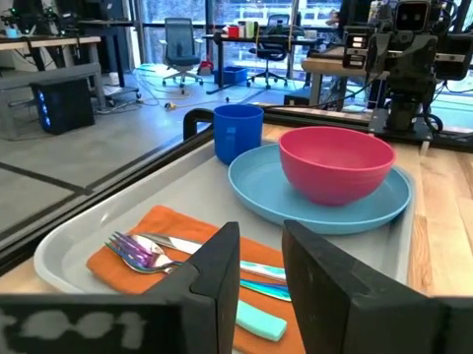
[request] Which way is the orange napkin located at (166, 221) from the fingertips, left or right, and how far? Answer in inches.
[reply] 3.7 left
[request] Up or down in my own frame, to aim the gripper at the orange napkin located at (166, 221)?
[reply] down
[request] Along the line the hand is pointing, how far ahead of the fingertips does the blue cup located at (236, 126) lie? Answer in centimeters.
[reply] 41.9
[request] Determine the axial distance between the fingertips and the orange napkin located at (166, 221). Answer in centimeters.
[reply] 24.5
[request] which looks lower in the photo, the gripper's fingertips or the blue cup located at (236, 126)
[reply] the gripper's fingertips
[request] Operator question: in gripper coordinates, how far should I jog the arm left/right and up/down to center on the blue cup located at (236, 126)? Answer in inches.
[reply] 0.4 left, 1.5 down
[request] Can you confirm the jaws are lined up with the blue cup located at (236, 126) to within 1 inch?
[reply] no
